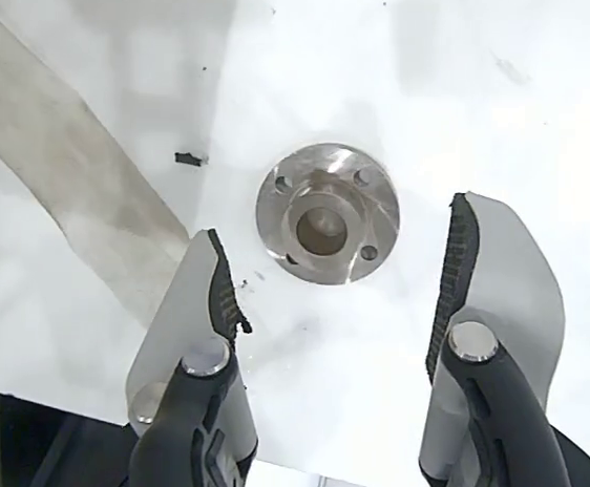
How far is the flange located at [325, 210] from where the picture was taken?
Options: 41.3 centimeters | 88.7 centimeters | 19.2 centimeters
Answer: 19.2 centimeters
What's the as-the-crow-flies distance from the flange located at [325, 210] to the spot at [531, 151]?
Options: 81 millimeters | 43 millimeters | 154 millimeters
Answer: 81 millimeters
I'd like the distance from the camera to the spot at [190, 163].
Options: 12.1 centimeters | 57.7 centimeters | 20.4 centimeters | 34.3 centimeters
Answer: 20.4 centimeters
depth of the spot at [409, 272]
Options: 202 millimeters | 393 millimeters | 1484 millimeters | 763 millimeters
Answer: 202 millimeters
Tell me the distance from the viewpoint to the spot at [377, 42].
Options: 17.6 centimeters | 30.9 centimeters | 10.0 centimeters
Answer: 17.6 centimeters
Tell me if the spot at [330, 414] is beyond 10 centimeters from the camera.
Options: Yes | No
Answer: Yes
